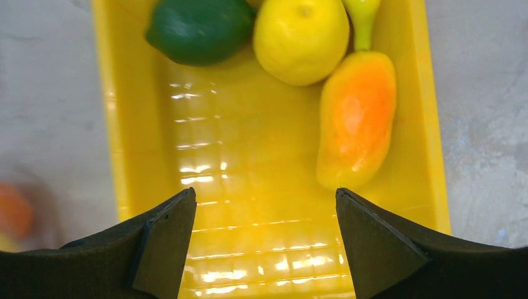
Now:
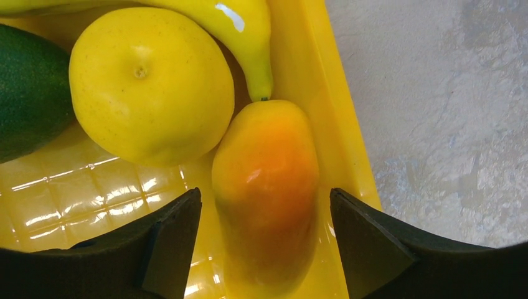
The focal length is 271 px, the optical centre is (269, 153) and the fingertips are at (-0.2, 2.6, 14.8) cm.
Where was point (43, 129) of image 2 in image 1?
[232, 46]
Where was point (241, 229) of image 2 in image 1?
[339, 126]
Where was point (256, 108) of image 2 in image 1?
[359, 54]
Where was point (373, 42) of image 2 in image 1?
[456, 23]
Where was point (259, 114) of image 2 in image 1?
[360, 59]
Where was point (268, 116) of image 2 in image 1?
[366, 60]
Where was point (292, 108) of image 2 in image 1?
[384, 58]
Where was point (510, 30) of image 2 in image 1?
out of view
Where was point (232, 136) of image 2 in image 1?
[339, 70]
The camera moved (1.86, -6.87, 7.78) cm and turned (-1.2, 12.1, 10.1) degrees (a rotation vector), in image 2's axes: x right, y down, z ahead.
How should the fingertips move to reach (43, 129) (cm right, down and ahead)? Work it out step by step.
Match in image 1: (232, 46)
Lens distortion: small
With the camera's turn undone = (232, 46) rotated by (1.2, -12.1, -10.1) degrees = (150, 47)
Disparity in x = 150 − 43 = 107 px
Pixels from centre = 150 − 269 = -119 px
Depth = (focal length × move right − pixels from centre × move ahead) ÷ disparity = (271 × 1.86 − (-119) × 7.78) ÷ 107 = (504.06 − (-925.82)) ÷ 107 = 1429.88 ÷ 107 = 13.4 cm
Right of the camera = (x − centre x) × depth ÷ focal length = (43 − 269) × 13.4 ÷ 271 = -11.2 cm
Down from the camera = (y − centre y) × depth ÷ focal length = (129 − 153) × 13.4 ÷ 271 = -1.2 cm
From the fingertips = (right, down, depth) − fingertips = (-11.2, -1.2, 13.4) − (-0.2, 2.6, 14.8) = (-11.0, -3.8, -1.4) cm
Between the fingers? no
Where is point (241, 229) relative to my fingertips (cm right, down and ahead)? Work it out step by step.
Match in image 1: (339, 126)
Lens distortion: small
With the camera's turn undone = (339, 126) rotated by (1.2, -12.1, -10.1) degrees = (275, 115)
Disparity in y = 115 − 229 = -114 px
Pixels from centre = 115 − 153 = -38 px
Depth = (focal length × move down − pixels from centre × move ahead) ÷ disparity = (271 × (-6.87) − (-38) × 7.78) ÷ (-114) = (-1861.77 − (-295.64)) ÷ (-114) = -1566.13 ÷ (-114) = 13.7 cm
Right of the camera = (x − centre x) × depth ÷ focal length = (241 − 269) × 13.7 ÷ 271 = -1.4 cm
Down from the camera = (y − centre y) × depth ÷ focal length = (229 − 153) × 13.7 ÷ 271 = 3.8 cm
From the fingertips = (right, down, depth) − fingertips = (-1.4, 3.8, 13.7) − (-0.2, 2.6, 14.8) = (-1.2, 1.2, -1.1) cm
Between the fingers? yes
